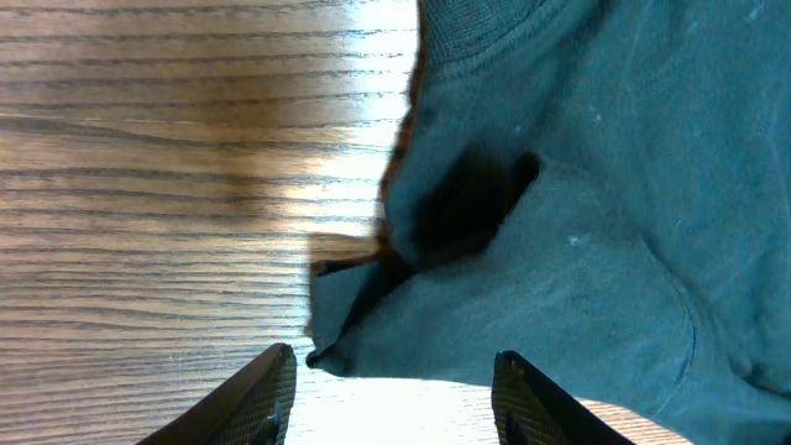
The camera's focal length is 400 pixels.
Input: Is the grey garment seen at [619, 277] left or right of the robot hand?
Output: Right
Input: From where this photo was taken, how far away is the grey garment?
Output: 15 centimeters
